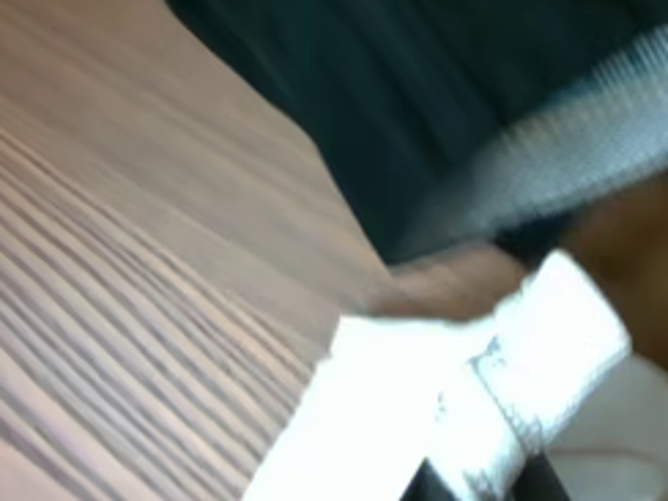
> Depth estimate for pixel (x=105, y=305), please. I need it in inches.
Roughly 12.5 in from the viewpoint.
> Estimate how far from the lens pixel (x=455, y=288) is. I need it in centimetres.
I'd estimate 27.1 cm.
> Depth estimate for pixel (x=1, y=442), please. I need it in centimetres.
About 33.8 cm.
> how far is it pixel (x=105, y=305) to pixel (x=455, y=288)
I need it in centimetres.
Roughly 12.1 cm in a straight line.
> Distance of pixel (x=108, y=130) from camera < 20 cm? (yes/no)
No
